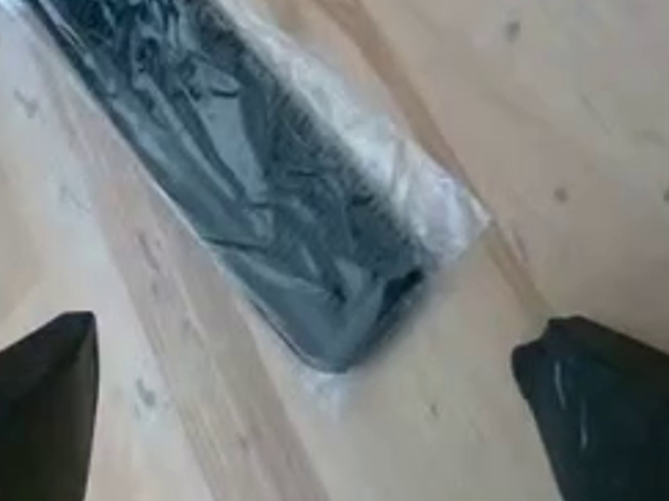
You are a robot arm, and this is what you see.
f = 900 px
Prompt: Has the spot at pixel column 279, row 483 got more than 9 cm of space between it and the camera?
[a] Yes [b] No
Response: a

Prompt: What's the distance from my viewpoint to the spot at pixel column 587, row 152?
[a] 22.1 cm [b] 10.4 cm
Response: b

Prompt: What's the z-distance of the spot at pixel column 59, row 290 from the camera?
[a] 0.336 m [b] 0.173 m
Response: b

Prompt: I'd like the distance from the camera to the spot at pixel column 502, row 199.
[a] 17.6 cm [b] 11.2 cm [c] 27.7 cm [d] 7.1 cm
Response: b

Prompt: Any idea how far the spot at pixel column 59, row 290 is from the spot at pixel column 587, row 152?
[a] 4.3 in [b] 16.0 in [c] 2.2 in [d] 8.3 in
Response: a

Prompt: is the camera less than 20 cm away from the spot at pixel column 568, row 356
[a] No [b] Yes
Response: b

